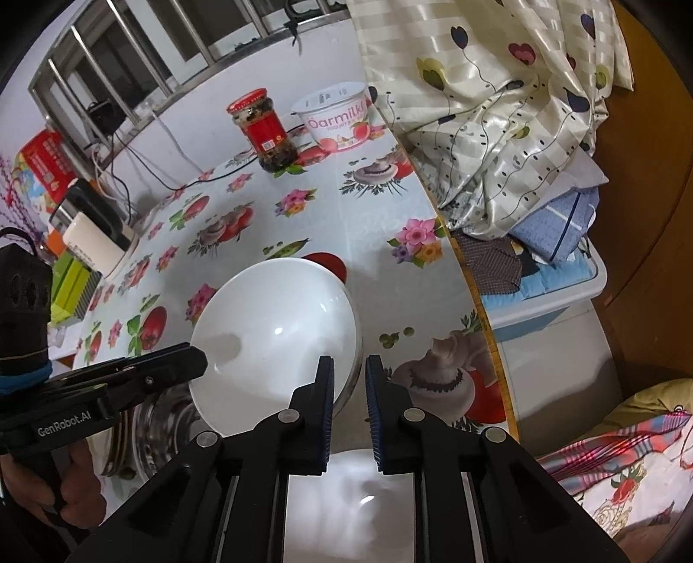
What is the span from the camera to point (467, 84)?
30.3cm

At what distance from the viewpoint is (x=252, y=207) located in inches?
13.80

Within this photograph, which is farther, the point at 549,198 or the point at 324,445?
the point at 549,198

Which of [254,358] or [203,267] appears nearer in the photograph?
[254,358]

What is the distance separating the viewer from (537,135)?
263mm

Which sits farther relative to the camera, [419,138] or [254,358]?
[419,138]

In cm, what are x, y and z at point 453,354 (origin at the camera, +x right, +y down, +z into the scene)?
(7.3, 4.1, 16.8)

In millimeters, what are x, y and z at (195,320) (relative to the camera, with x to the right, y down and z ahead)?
(-171, 30, 270)

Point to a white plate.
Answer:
[360,507]

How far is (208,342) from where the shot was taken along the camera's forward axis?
0.157 m

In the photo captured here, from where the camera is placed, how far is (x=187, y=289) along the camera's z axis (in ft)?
1.001

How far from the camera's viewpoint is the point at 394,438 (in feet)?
0.229

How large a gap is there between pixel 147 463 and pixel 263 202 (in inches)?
14.62

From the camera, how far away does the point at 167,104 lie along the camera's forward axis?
43.0cm

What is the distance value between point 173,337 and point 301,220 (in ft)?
0.683

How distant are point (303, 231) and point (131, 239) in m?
0.498

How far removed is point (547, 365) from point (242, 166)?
3.367 ft

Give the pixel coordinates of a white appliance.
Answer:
[93,245]

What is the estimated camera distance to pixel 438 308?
189mm
